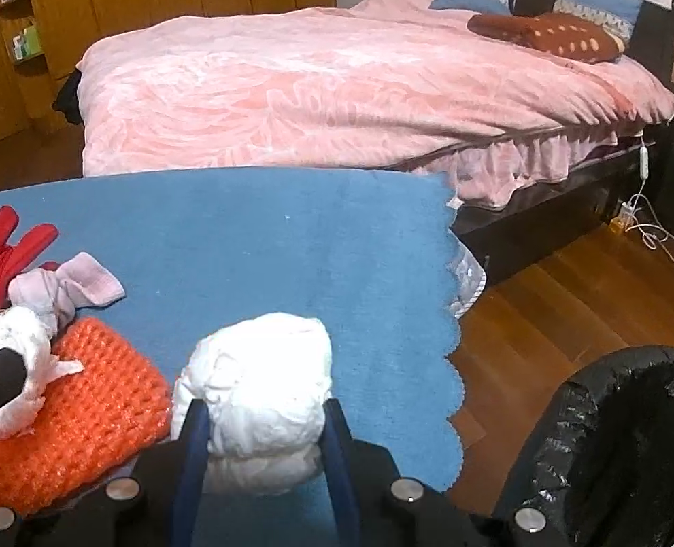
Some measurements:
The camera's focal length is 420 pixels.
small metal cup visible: no
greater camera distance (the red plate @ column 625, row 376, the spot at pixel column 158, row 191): red plate not visible
